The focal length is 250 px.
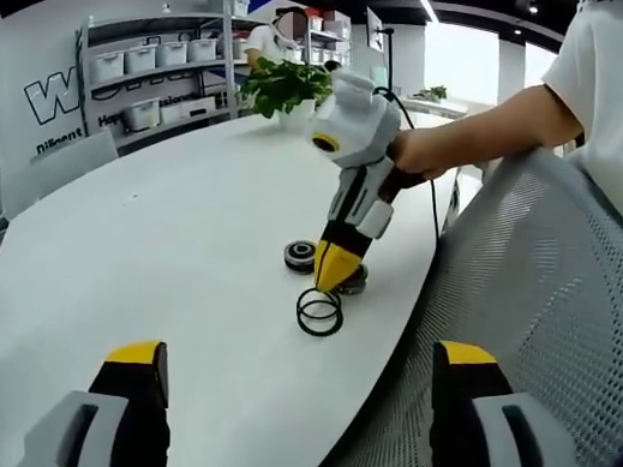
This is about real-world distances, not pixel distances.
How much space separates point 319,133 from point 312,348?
0.189 m

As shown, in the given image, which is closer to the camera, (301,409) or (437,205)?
(301,409)

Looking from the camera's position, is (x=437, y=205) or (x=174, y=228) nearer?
(x=174, y=228)

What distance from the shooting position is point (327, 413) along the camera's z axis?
0.159 metres

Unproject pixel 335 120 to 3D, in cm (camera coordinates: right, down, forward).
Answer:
(2.0, -9.3, 19.5)

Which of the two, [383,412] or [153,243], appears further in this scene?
[153,243]

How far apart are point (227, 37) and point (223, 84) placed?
0.754m

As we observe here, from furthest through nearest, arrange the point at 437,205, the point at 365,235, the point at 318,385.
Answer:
the point at 437,205
the point at 365,235
the point at 318,385

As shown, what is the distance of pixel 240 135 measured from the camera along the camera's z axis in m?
0.928

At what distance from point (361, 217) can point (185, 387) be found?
0.214m

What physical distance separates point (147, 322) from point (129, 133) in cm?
240.9

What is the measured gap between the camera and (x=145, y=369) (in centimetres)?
7.2

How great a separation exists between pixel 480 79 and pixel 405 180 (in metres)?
5.787

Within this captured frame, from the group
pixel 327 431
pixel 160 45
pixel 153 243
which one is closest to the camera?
pixel 327 431

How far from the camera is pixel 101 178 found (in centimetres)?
65.1

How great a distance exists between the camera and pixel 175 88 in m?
2.232

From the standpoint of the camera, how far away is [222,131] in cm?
103.3

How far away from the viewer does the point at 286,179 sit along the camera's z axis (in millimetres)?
519

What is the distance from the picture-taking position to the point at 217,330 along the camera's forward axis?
22.2 centimetres

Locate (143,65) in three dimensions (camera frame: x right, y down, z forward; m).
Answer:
(-1.416, -1.410, 1.436)

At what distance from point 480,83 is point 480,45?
906 millimetres

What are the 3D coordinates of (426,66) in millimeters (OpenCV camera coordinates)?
(2477, -3578, 4193)

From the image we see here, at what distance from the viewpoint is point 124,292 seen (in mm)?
253
